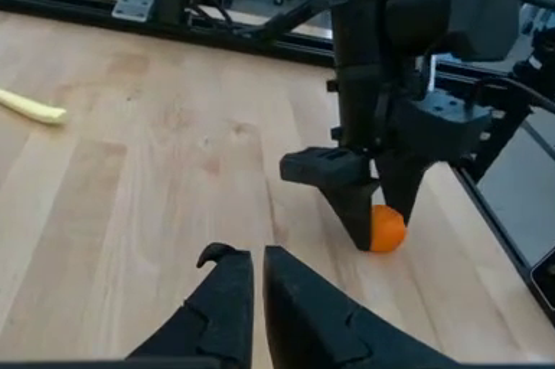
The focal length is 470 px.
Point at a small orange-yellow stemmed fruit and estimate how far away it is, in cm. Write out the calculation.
Pixel: (388, 227)
Edges: (388, 206), (388, 251)
Apparent size = 251 - 206 = 45 px
True size ≈ 3.9 cm
Depth = focal length · true size / apparent size = 470 · 3.9 / 45 = 40.7 cm
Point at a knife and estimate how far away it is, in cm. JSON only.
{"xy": [42, 113], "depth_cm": 46.3}
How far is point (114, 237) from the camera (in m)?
0.368
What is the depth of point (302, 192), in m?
0.458
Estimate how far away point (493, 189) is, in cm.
208.9
